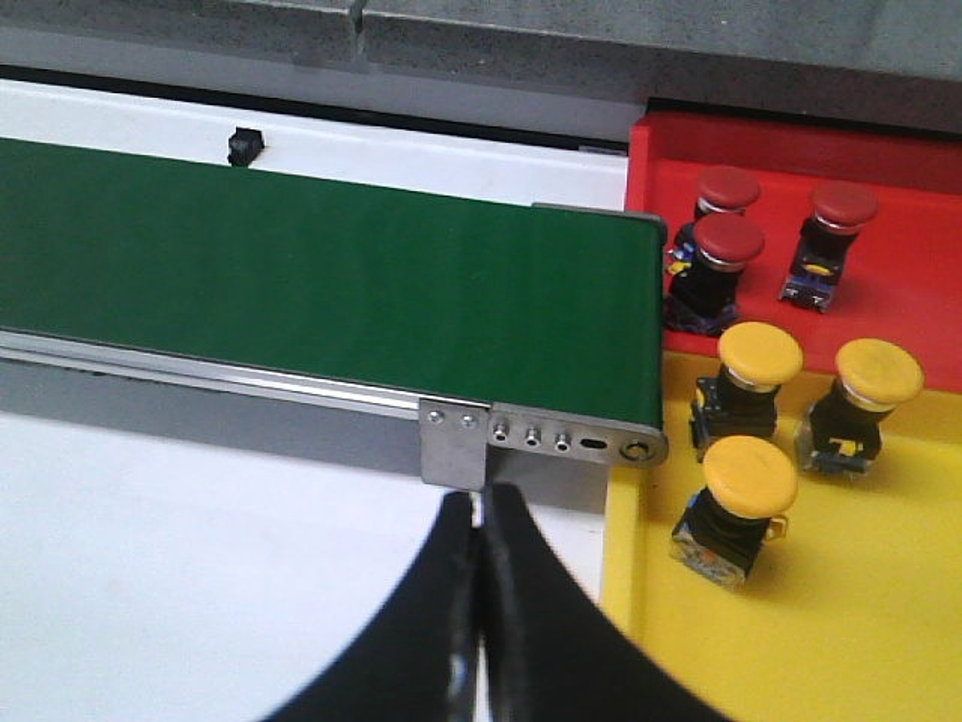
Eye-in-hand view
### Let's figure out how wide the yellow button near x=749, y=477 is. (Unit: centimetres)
To grasp the yellow button near x=749, y=477, the gripper must open about 3.6 centimeters.

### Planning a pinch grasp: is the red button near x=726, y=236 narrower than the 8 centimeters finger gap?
yes

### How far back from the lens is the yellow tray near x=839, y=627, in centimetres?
The picture puts the yellow tray near x=839, y=627 at a depth of 33.6 centimeters.

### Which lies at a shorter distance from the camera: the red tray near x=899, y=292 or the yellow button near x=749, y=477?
In this photo, of the red tray near x=899, y=292 and the yellow button near x=749, y=477, the one closer to the camera is the yellow button.

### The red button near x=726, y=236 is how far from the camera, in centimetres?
The depth at the red button near x=726, y=236 is 40.5 centimeters.

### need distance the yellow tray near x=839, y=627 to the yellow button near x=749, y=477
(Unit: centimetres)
The yellow tray near x=839, y=627 and the yellow button near x=749, y=477 sit about 9.6 centimeters from each other.

